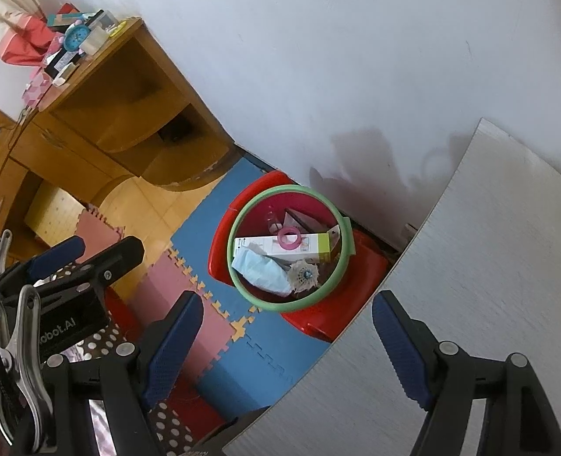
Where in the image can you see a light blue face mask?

(259, 270)

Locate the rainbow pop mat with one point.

No rainbow pop mat in view, so I can't say.

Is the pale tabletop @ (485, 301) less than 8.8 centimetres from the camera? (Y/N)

N.

